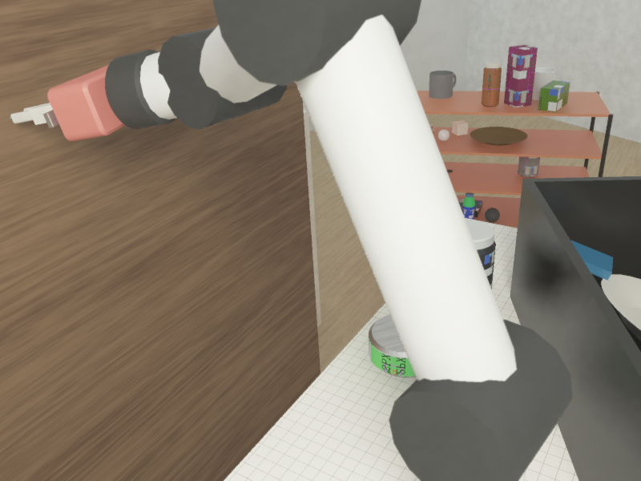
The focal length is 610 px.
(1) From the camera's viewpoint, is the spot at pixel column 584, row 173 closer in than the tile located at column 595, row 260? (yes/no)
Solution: no
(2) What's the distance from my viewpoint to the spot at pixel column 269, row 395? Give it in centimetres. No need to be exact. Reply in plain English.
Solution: About 125cm.
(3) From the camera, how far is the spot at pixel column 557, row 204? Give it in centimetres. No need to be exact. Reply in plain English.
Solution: The depth is 74cm.
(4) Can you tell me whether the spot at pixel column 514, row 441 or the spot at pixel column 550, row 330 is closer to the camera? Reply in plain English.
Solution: Going with the spot at pixel column 514, row 441.
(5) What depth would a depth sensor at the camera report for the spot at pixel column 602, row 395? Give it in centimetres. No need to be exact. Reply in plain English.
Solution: Looks like 49cm.
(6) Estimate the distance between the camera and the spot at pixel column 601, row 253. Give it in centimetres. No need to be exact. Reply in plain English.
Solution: 70cm.
